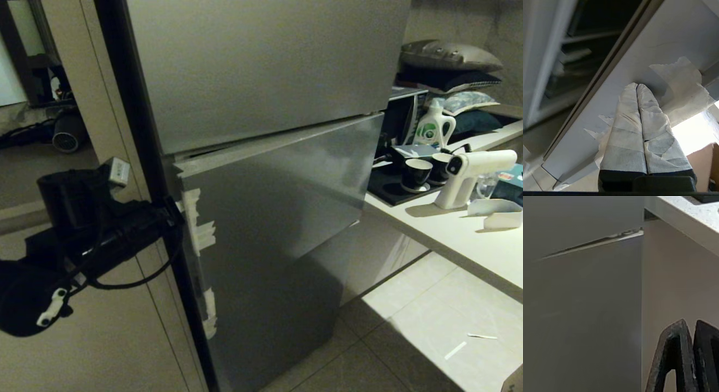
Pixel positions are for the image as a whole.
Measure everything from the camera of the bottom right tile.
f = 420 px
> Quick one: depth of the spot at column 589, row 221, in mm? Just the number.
758
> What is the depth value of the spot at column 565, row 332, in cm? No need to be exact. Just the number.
85
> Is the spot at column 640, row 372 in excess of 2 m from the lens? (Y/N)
N
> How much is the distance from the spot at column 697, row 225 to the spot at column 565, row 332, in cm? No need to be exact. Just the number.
33
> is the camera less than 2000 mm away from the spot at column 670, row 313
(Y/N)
Y
